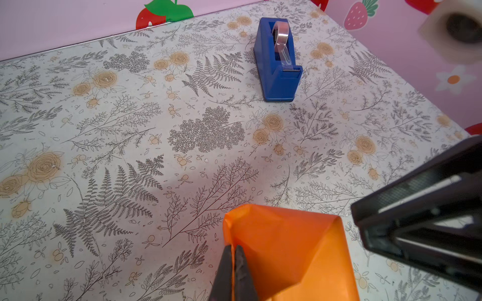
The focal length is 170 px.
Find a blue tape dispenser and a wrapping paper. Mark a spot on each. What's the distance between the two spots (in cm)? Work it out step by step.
Blue tape dispenser: pixel (280, 72), depth ≈ 28.3 cm
Wrapping paper: pixel (144, 138), depth ≈ 27.3 cm
Difference across the image ≈ 24.5 cm
Depth difference = 28.3 - 27.3 = 1.0 cm
Distance = √(difference across the image² + depth difference²) = √(24.5² + 1.0²) = 24.5 cm
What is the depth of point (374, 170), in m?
0.30
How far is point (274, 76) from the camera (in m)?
0.29
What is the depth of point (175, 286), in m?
0.20
